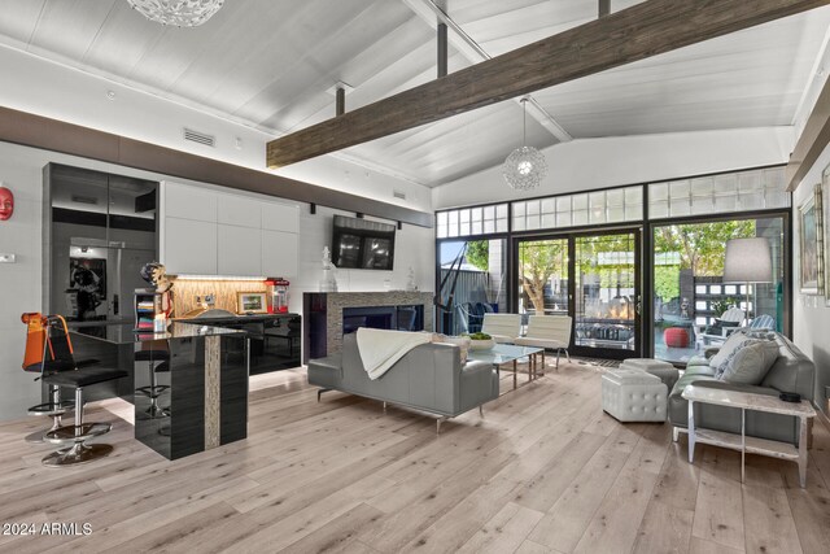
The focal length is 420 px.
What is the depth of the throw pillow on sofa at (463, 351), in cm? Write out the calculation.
Endpoints: (444, 336), (466, 362)
Real span ~ 30.1 cm
Span in the image = sqrt((466 - 444)**2 + (362 - 336)**2) = 34 px
Distance = focal length * real span / span in the image = 420 * 30.1 / 34 = 371.8 cm
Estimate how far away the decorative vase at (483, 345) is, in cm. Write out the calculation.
Endpoints: (469, 344), (495, 344)
Real span ~ 31.1 cm
Span in the image = 495 - 469 = 26 px
Distance = focal length * real span / span in the image = 420 * 31.1 / 26 = 502.4 cm
